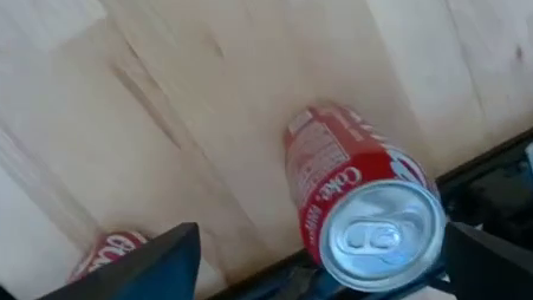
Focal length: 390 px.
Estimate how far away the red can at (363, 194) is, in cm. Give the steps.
Real size ≈ 5.8 cm
Endpoints: (298, 211), (428, 178)
Size in the image = √((428 - 298)² + (211 - 178)²) = 134 px
Distance = focal length × real size / size in the image = 390 × 5.8 / 134 = 16.9 cm
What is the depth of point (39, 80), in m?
0.232
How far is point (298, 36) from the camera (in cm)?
24.1
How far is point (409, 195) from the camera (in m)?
0.156
